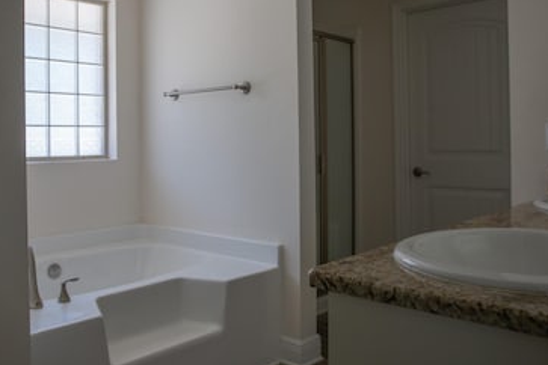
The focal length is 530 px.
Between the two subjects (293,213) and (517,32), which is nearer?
(517,32)

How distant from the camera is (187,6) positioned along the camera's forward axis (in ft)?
10.1

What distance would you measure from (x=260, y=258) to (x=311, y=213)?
36 centimetres

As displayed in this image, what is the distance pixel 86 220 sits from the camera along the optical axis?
315 cm

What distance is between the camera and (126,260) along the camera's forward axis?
124 inches

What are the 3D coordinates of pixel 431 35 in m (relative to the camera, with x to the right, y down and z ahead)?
(1.02, -0.98, 3.61)

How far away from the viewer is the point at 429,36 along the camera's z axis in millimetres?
3616

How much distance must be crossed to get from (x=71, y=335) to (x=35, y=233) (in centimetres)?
123

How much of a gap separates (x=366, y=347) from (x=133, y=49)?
285cm

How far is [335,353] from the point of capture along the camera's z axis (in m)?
1.02

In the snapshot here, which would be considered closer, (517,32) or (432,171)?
(517,32)

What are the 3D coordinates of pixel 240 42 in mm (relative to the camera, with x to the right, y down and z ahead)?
(-184, -763, 2855)

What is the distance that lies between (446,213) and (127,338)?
2.23m

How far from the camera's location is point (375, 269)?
105cm

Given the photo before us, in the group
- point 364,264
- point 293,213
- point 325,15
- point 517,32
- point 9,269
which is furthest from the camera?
point 325,15

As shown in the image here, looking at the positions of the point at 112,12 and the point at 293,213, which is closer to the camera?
the point at 293,213

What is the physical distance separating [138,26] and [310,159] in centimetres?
153

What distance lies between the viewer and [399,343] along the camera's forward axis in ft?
3.08

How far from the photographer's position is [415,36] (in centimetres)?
368

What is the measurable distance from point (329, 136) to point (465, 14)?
1129 millimetres

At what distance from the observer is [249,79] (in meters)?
2.83

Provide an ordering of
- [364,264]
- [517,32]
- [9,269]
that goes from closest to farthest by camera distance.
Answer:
[364,264] < [9,269] < [517,32]

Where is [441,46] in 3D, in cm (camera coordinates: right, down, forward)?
(107, -89, 356)
